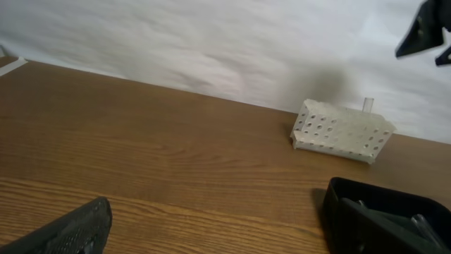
In 3D, how far are the fingertips from the white perforated plastic rack at (342, 131) in meters?
Answer:
0.440 meters
